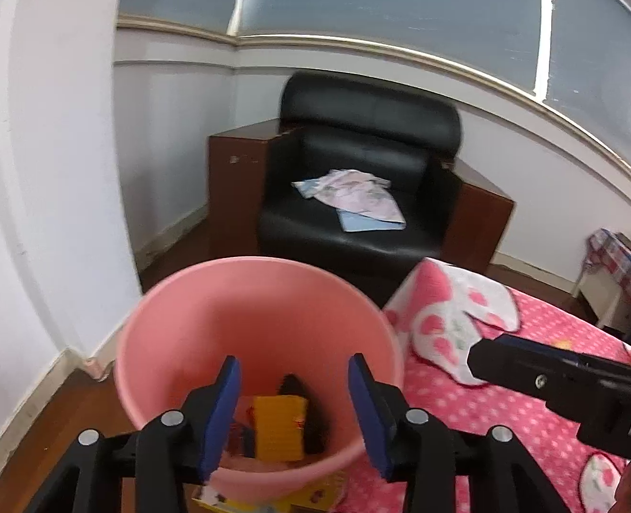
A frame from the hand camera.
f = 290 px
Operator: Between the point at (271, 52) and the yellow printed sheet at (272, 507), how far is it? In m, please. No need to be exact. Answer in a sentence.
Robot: That's roughly 1.65 m.
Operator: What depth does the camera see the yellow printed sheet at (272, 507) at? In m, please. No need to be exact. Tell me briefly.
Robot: Maybe 0.26 m.
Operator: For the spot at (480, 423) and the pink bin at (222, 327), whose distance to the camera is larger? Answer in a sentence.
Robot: The pink bin is further away.
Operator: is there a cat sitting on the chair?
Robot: no, no cat there
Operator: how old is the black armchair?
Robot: can't tell from the photo
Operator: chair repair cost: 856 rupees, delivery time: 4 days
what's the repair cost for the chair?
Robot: 856 rupees
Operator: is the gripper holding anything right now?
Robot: no, its jaws are open and there's nothing gripped between them.
